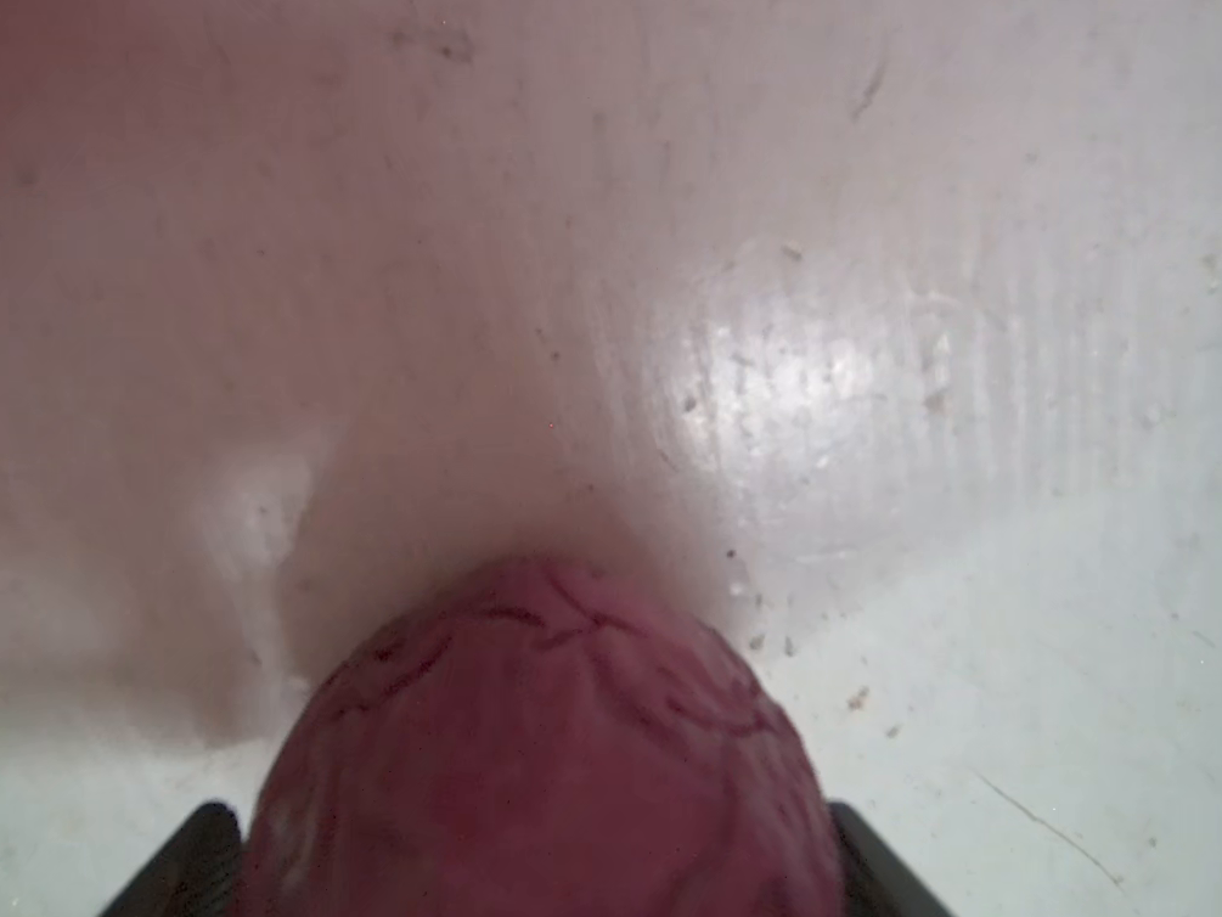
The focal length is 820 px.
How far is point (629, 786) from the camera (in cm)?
7.3
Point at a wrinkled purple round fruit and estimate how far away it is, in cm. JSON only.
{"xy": [535, 850], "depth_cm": 7.0}
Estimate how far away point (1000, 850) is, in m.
0.134
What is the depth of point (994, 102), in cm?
8.1
